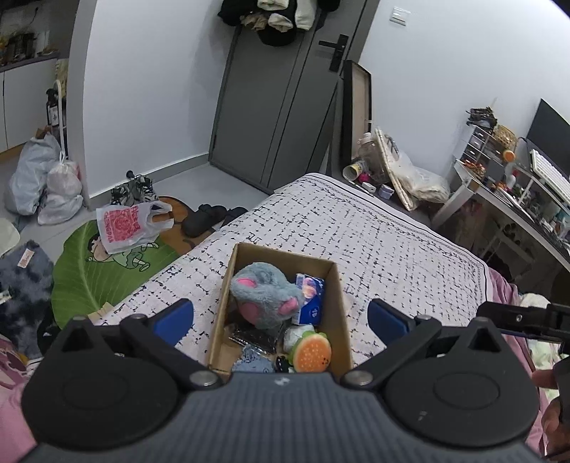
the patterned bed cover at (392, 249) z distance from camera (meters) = 0.649
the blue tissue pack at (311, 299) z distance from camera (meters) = 0.380
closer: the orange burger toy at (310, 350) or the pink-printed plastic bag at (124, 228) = orange burger toy
